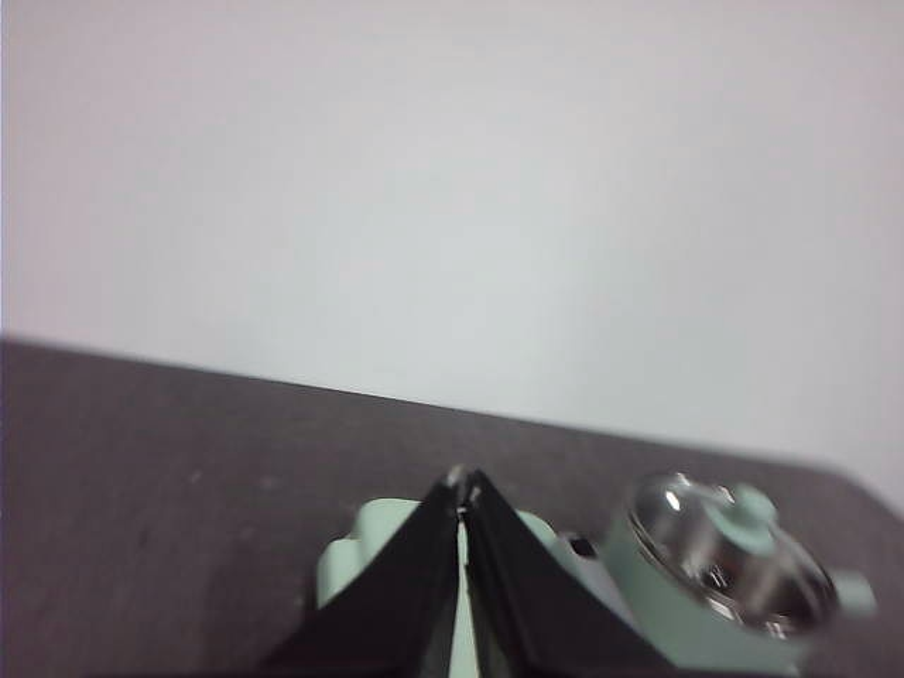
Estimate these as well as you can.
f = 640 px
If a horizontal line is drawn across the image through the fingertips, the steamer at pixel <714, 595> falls below it.
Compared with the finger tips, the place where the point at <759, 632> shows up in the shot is lower.
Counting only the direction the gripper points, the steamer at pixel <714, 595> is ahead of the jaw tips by 22.3 cm.
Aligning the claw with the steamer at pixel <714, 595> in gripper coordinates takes 15.9 cm to the right and 22.6 cm down.
